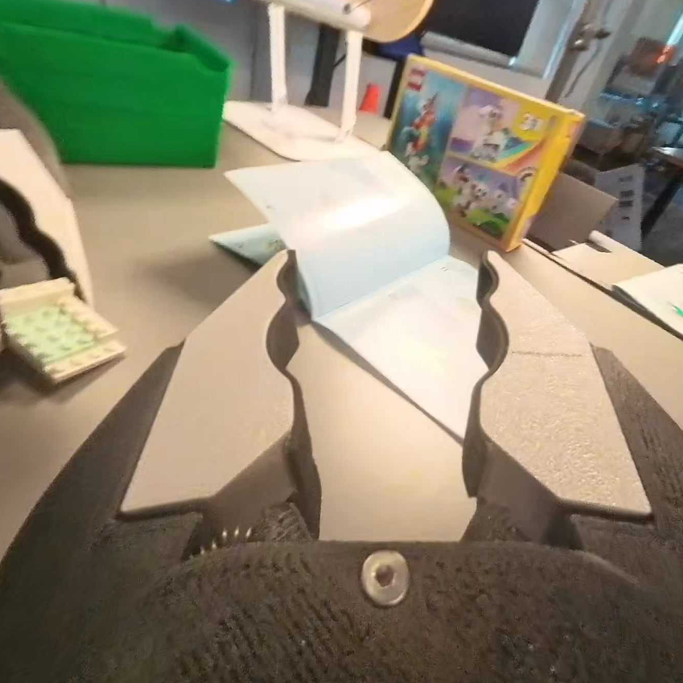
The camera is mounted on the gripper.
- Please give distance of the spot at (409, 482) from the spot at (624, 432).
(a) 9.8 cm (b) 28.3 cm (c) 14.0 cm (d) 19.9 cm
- c
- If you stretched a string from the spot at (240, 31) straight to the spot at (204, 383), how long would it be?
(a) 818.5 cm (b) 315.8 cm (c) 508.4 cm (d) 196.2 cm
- b
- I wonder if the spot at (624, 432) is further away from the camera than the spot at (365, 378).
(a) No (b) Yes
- a
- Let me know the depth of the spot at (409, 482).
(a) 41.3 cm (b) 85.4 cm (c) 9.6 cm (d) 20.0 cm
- d
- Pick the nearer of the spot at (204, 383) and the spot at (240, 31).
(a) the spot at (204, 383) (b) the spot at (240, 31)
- a
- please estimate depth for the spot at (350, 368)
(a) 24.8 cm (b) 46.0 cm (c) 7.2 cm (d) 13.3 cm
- a
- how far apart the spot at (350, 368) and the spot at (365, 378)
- 1.1 cm
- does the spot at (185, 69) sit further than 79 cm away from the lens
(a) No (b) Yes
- a
